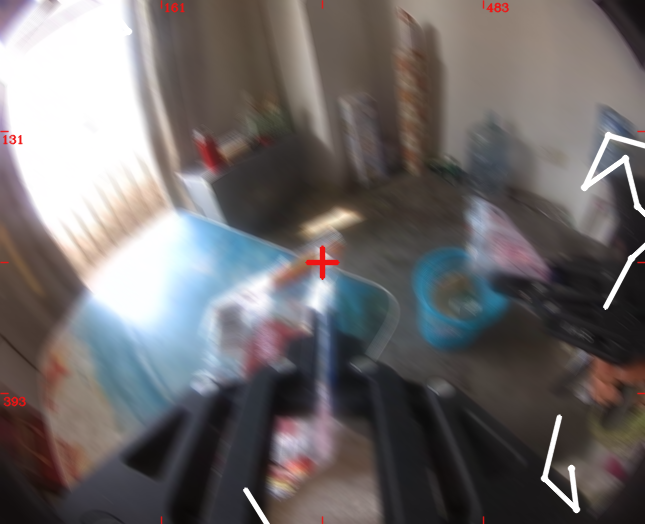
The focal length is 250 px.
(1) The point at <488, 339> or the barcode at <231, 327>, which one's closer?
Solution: the barcode at <231, 327>
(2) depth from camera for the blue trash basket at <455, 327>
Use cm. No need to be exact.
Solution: about 50 centimeters
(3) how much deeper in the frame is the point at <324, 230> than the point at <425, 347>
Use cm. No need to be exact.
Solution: about 50 centimeters
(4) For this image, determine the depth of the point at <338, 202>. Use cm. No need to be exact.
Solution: about 132 centimeters
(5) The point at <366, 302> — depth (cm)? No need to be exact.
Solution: about 27 centimeters
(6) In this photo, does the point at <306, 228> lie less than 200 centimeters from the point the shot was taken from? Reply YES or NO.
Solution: YES
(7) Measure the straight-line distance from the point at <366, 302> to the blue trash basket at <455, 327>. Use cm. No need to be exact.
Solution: about 37 centimeters
